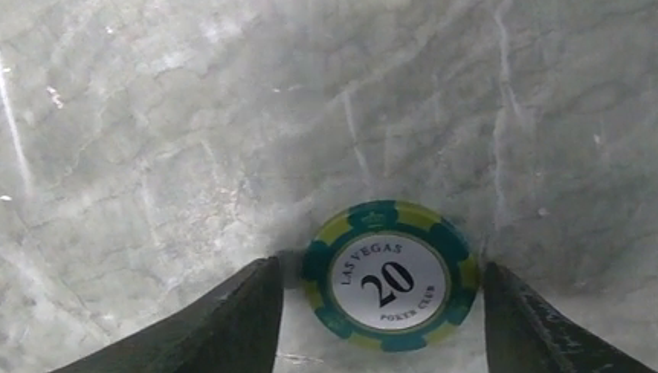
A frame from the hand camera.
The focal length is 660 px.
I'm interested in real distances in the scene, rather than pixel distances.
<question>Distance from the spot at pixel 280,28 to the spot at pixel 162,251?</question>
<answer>6.1 cm</answer>
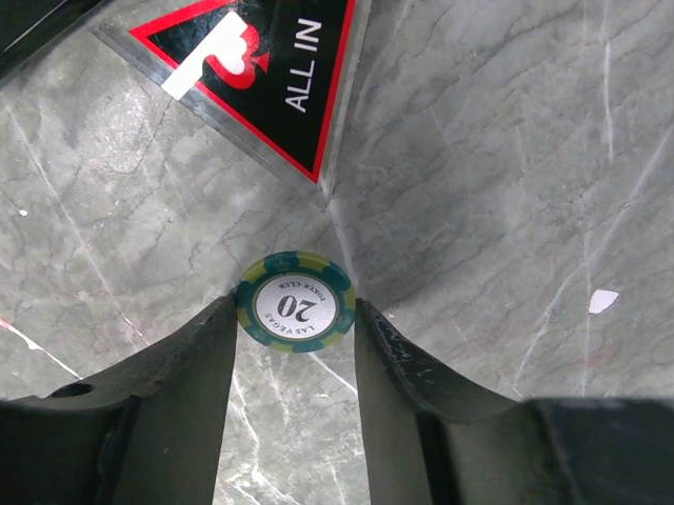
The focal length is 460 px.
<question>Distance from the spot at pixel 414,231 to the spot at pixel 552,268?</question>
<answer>4.7 cm</answer>
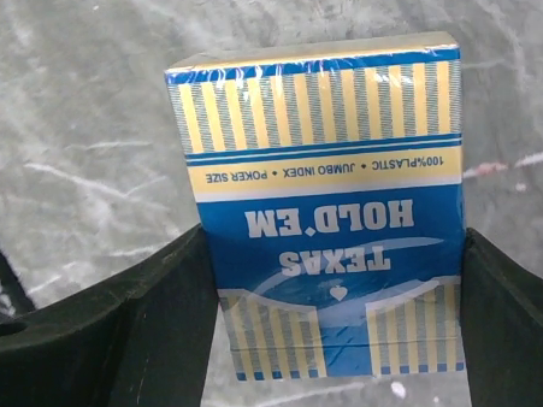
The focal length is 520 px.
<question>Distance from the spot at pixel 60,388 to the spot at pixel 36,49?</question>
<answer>13.6 cm</answer>
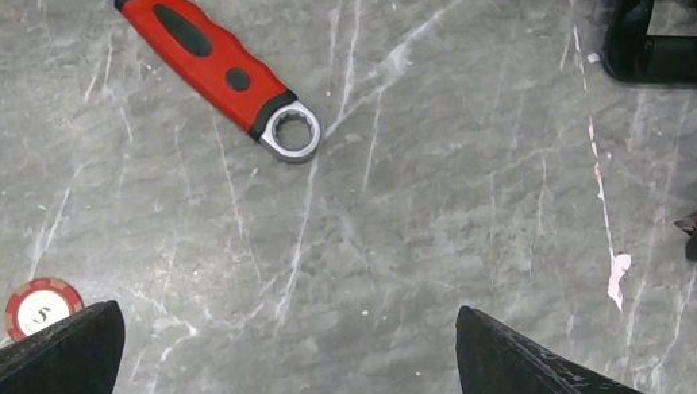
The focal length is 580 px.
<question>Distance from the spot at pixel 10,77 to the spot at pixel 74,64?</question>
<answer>3.5 cm</answer>
